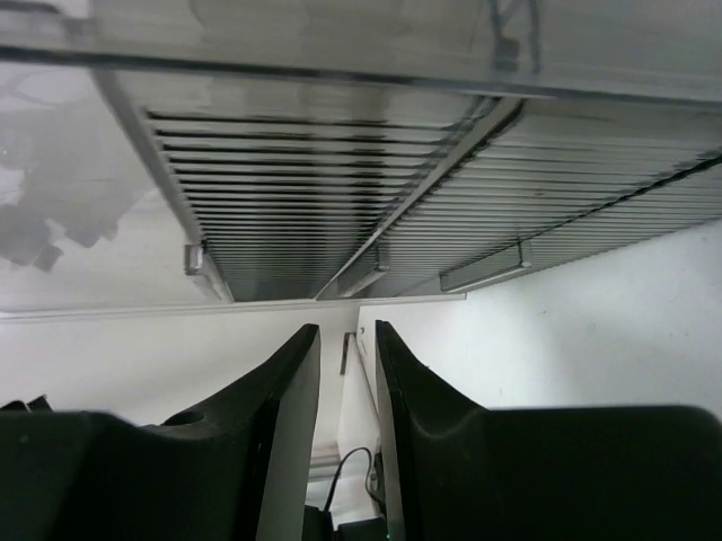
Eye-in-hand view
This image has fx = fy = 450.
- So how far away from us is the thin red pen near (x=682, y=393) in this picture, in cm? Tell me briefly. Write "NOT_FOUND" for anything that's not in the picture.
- NOT_FOUND
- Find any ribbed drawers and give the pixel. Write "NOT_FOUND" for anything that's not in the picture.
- (x=373, y=169)
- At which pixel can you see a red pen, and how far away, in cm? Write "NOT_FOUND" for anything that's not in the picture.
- NOT_FOUND
